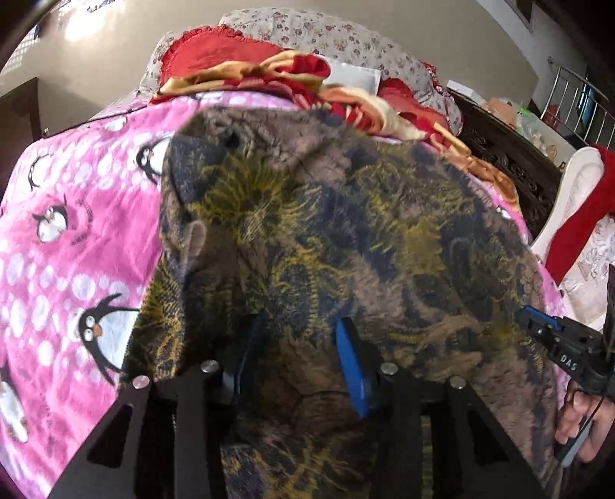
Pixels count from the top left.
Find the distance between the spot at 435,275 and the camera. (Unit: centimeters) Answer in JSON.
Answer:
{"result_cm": 15.6}
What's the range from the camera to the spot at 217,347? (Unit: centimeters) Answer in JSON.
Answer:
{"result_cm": 9.4}
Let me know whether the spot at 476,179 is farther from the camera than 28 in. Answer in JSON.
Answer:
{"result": false}
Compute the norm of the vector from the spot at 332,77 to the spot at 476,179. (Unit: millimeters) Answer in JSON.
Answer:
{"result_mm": 516}
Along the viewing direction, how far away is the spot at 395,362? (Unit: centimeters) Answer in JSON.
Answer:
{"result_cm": 11.6}
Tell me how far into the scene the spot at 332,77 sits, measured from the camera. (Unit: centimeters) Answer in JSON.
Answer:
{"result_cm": 54.0}
